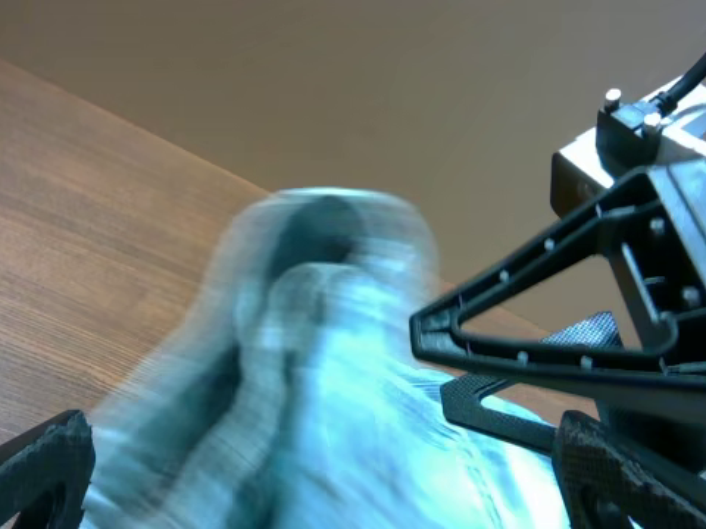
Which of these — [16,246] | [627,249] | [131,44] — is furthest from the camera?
[131,44]

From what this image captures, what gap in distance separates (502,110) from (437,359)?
0.476 metres

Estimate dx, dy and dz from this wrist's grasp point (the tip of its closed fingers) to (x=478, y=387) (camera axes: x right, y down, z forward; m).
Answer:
(0.056, 0.015, 0.097)

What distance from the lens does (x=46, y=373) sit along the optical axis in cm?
25.8

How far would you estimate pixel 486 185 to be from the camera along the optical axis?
0.593 m

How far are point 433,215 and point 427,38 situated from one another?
0.207 metres

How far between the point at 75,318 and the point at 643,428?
309 mm

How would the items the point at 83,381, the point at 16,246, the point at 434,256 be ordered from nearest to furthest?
1. the point at 83,381
2. the point at 16,246
3. the point at 434,256

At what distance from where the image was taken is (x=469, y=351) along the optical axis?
0.450 ft

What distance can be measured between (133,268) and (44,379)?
0.412 feet

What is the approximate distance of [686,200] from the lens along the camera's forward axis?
124mm

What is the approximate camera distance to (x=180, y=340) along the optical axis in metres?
0.331

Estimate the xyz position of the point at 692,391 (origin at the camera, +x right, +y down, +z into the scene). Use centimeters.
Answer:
(7.3, 2.7, 10.6)

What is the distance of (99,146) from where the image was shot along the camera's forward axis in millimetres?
485

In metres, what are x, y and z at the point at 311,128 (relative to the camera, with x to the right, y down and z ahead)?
(-0.051, -0.161, 0.563)

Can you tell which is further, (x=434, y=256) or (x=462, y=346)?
(x=434, y=256)

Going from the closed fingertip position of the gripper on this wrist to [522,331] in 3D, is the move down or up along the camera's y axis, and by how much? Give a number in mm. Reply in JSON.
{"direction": "down", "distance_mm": 57}

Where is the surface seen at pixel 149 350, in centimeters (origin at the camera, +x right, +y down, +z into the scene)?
(-13.6, 5.7, 30.9)

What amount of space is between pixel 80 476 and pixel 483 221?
579mm

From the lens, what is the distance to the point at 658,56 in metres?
0.513

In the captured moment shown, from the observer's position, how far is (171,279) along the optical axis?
37.7 centimetres

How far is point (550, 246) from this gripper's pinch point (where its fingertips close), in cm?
8.6

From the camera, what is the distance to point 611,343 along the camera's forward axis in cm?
19.1

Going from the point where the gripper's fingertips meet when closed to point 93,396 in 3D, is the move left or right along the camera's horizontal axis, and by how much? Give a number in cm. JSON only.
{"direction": "left", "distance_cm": 14.2}

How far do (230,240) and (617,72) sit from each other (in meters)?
0.446

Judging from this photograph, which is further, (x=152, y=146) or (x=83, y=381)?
(x=152, y=146)

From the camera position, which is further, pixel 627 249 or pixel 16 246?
pixel 16 246
